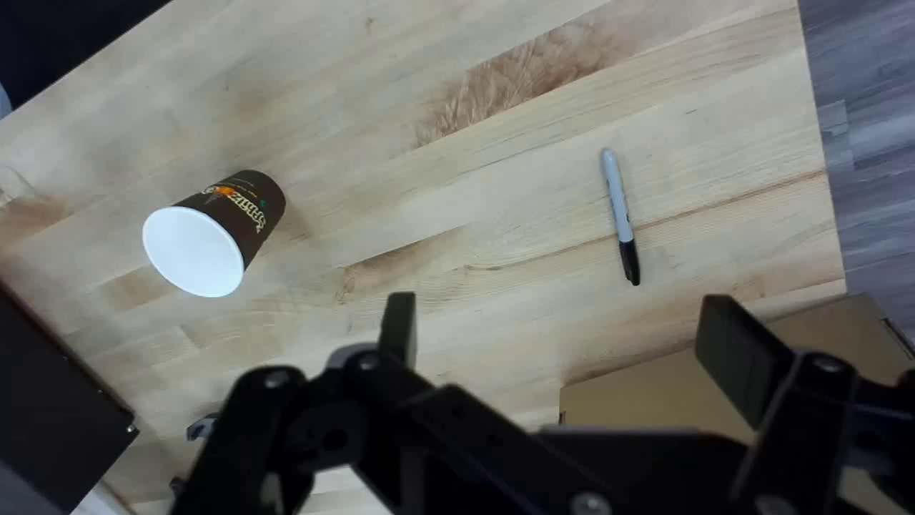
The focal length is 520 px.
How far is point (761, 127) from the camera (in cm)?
40.7
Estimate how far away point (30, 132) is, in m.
0.533
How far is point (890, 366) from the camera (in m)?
0.392
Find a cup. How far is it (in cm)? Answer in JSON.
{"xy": [204, 233], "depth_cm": 42.1}
